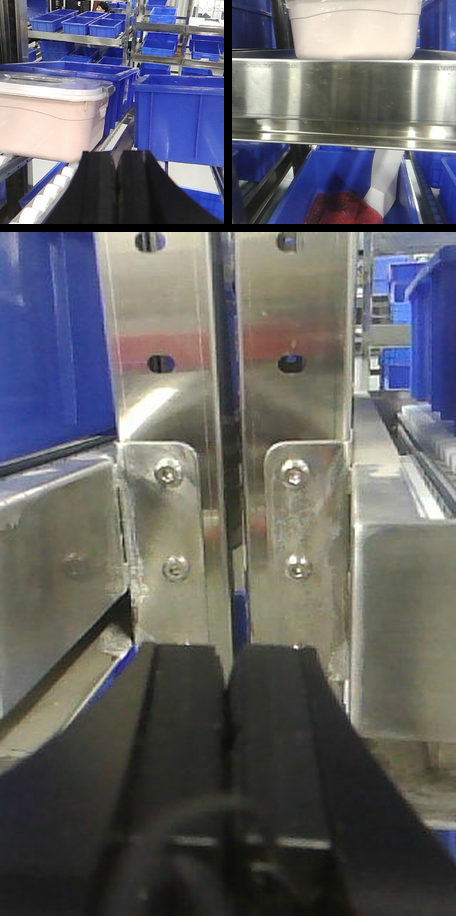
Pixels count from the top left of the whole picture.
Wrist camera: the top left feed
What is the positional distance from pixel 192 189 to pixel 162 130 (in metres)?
0.773

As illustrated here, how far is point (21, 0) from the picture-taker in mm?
881

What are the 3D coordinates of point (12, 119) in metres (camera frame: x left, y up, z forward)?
(0.192, -0.015, 0.522)

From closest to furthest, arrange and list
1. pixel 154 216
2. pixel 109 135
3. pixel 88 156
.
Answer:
pixel 154 216 → pixel 88 156 → pixel 109 135

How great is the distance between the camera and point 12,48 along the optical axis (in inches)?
35.64

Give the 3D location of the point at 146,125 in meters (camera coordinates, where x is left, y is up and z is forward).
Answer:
(-0.077, -0.029, 0.591)

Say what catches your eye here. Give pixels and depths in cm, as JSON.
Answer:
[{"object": "white bin", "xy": [27, 119], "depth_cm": 51.5}, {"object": "large blue bin", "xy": [211, 121], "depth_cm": 55.7}]

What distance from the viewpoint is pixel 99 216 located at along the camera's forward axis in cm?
7.9

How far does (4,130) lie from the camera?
534mm

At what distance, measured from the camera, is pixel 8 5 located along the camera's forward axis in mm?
876

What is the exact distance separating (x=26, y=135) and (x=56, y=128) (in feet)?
0.221

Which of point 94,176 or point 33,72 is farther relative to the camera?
point 33,72

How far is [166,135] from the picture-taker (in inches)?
23.08

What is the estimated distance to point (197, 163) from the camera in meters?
0.589

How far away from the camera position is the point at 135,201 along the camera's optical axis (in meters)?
0.087

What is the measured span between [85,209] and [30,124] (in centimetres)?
45.8

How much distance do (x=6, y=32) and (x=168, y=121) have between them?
2.099 feet

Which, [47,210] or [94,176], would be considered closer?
[94,176]
